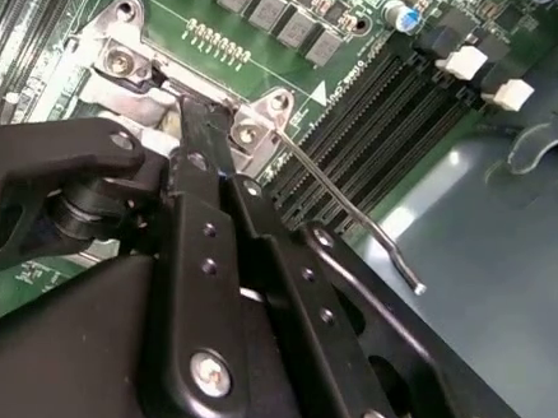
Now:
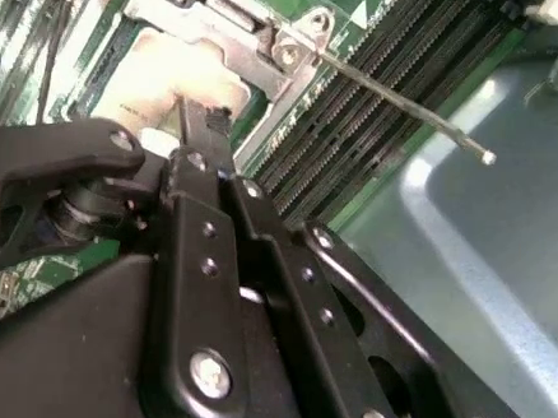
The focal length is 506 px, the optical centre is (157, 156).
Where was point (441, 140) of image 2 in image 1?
[405, 209]
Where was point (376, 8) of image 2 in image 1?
[335, 87]
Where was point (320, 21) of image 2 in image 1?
[280, 99]
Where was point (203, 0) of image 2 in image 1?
[159, 85]
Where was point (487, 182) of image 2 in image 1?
[446, 260]
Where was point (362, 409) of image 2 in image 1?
on the gripper
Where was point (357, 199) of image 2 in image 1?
hidden
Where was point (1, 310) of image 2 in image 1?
out of view
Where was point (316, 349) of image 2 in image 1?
on the gripper
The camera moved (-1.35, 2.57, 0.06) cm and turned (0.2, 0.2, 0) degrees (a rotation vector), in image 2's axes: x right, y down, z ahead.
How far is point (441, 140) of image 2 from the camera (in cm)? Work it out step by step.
Match in image 1: (405, 209)
Lens distortion: small
Corrected for the turn = (405, 209) rotated by (-0.2, -0.2, 0) degrees = (403, 211)
Parallax in y = 211 - 140 = 71 px
Pixels from centre = 211 - 156 = 55 px
Depth = (focal length * move down - pixels from centre * move ahead) / parallax = (506 * 2.57 - 55 * 0.06) / 71 = (1300.42 - 3.3) / 71 = 1297.12 / 71 = 18.3 cm
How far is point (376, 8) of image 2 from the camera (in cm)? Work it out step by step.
Match in image 1: (335, 87)
Lens distortion: small
Corrected for the turn = (335, 87) rotated by (-0.2, -0.2, 0) degrees = (333, 89)
Parallax in y = 89 - 8 = 81 px
Pixels from centre = 89 - 156 = -67 px
Depth = (focal length * move down - pixels from centre * move ahead) / parallax = (506 * 2.57 - (-67) * 0.06) / 81 = (1300.42 - (-4.02)) / 81 = 1304.44 / 81 = 16.1 cm
